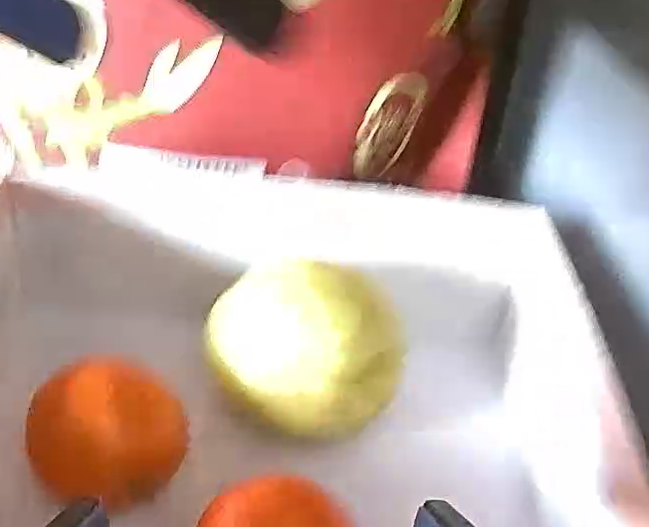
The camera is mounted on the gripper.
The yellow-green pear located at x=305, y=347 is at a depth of 0.215 metres.
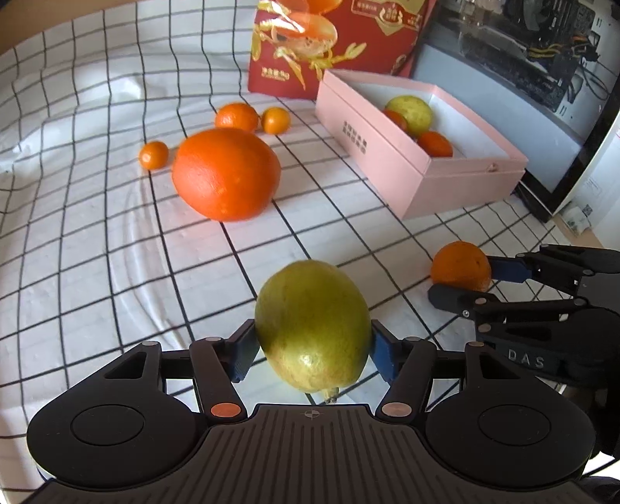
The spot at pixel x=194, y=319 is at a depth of 0.169 metres.
